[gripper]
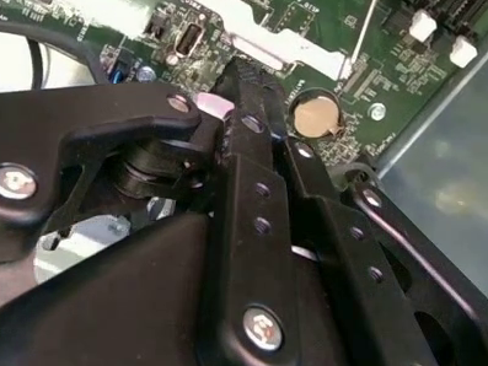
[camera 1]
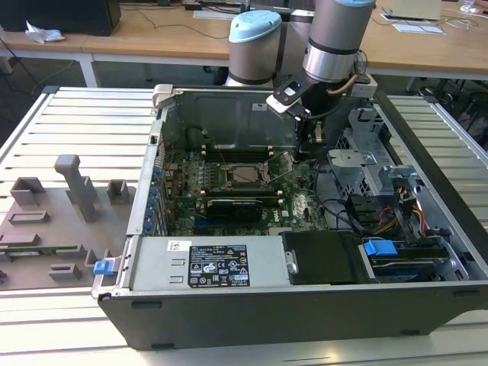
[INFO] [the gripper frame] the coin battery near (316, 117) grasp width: 0.8 inches.
